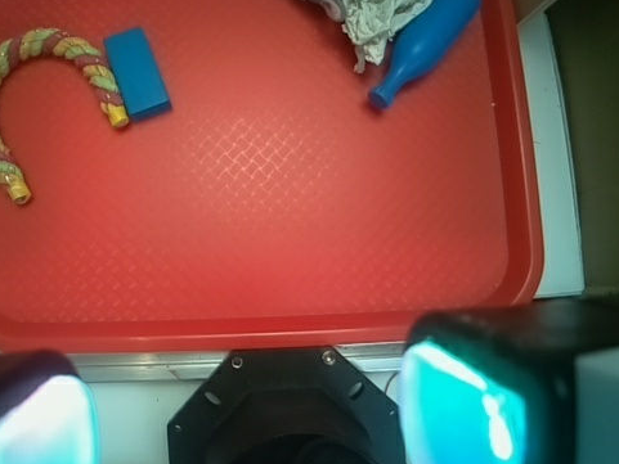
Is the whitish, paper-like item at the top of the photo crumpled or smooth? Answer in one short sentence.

It is crumpled.

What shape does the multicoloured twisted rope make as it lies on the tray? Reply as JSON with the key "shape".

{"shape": "arch"}

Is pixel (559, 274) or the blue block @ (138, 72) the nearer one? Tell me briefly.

The blue block @ (138, 72) sits closer.

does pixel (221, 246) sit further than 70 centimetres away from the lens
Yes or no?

no

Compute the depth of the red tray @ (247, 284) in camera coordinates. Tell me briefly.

Approximately 30.0 centimetres.

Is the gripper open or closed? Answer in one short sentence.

The gripper is open.

